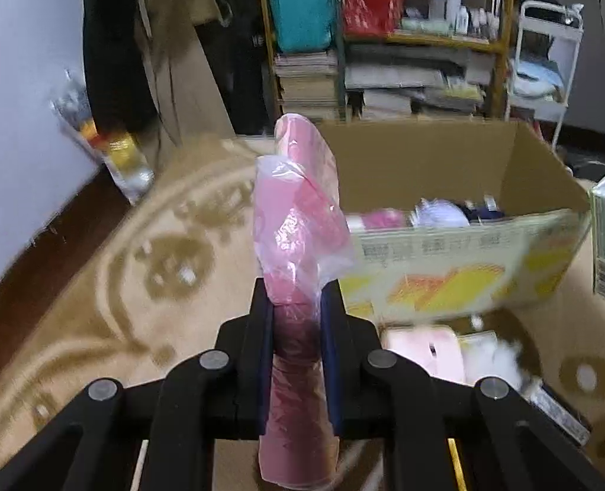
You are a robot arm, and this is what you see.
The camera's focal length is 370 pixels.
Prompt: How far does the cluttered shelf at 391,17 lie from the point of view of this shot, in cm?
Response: ~80.7 cm

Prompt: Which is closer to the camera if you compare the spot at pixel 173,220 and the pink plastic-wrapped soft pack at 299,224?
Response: the pink plastic-wrapped soft pack at 299,224

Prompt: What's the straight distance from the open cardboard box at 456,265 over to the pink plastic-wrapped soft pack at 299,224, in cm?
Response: ~16.3 cm

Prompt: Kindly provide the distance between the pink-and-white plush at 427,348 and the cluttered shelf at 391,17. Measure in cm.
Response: ~89.4 cm

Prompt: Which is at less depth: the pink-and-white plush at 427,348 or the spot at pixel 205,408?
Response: the spot at pixel 205,408

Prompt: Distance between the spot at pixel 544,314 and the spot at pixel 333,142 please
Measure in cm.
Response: ~25.7 cm

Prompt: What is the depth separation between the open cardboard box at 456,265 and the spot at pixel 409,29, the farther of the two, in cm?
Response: ~60.7 cm

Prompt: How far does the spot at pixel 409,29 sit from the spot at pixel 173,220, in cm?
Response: ~83.1 cm

